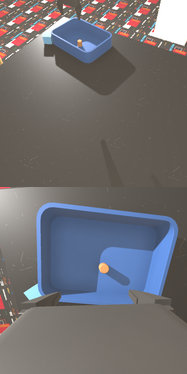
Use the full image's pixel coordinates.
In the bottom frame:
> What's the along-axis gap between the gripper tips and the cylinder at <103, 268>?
116 mm.
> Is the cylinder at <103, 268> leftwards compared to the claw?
No.
